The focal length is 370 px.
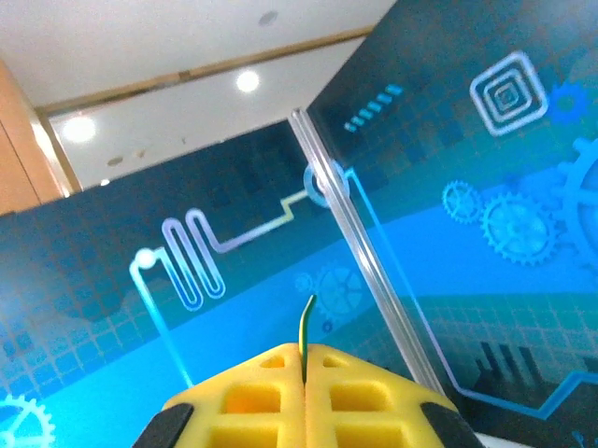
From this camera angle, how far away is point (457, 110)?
0.579 meters

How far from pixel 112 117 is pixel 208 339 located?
224.6 cm

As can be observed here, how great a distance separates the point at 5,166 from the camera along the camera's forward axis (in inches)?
59.72

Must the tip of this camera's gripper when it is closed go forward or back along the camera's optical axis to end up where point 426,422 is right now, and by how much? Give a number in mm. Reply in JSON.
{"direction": "back", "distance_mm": 35}

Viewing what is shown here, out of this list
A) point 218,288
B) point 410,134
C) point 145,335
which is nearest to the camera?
point 410,134

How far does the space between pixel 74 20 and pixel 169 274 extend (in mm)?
1627

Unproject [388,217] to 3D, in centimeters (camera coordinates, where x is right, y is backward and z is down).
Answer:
(19.9, -82.9, -2.4)

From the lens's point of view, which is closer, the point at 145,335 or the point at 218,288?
the point at 145,335

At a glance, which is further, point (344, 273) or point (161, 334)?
point (344, 273)

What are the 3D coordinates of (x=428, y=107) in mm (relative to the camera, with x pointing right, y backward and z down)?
(218, -621, -205)

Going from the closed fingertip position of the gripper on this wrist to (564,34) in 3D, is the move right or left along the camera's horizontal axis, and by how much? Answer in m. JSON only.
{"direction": "right", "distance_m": 0.307}

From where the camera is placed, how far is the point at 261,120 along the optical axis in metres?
3.103

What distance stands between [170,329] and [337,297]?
1.283 feet

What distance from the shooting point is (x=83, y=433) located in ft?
2.184

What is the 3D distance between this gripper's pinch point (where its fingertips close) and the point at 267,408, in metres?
0.020

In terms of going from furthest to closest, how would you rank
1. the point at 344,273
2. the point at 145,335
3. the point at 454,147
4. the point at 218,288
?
the point at 344,273 → the point at 218,288 → the point at 145,335 → the point at 454,147

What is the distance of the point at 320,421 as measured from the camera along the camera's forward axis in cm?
6.0

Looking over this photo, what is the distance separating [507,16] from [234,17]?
7.042 ft

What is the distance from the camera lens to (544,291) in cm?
57.9

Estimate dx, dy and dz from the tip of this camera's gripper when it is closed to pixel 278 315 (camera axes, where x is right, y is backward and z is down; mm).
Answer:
(-50, -746, 165)

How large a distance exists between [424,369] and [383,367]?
0.352ft

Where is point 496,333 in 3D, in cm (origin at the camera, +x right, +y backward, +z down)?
(37.8, -69.9, 20.4)

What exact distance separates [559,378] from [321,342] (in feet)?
1.519

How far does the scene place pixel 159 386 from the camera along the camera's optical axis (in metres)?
0.724

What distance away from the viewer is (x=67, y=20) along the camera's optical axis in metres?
1.684

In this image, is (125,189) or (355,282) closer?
(125,189)

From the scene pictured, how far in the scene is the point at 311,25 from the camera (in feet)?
8.993
